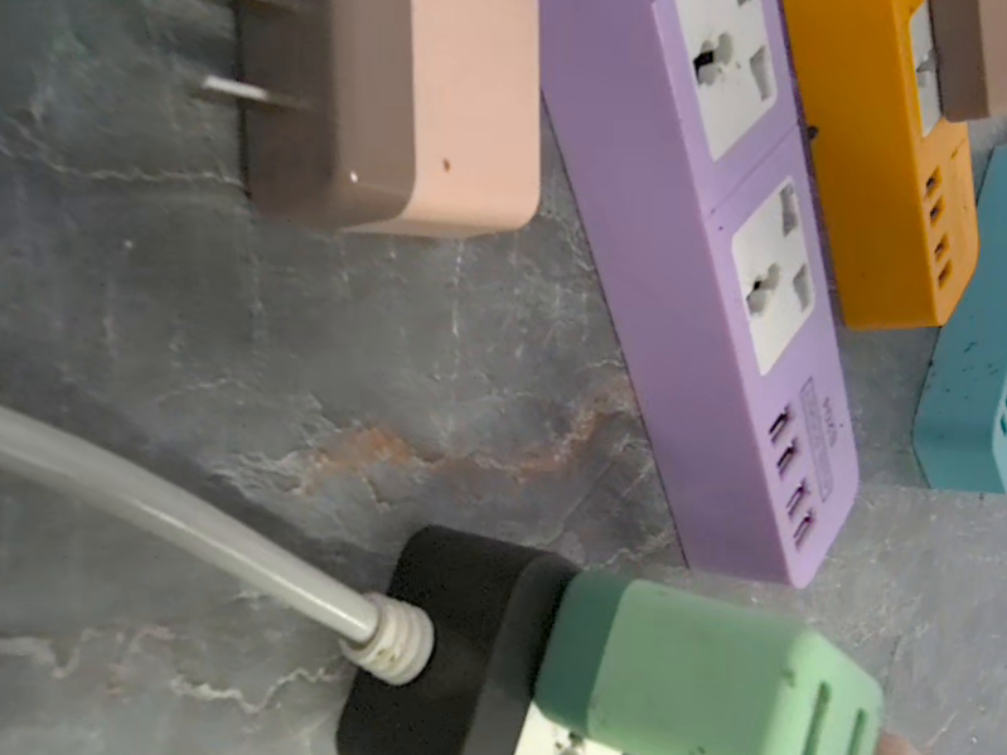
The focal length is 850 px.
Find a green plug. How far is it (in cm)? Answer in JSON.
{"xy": [707, 685], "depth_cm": 13.1}
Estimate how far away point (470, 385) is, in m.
0.179
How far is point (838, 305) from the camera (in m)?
0.304
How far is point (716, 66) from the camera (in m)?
0.179
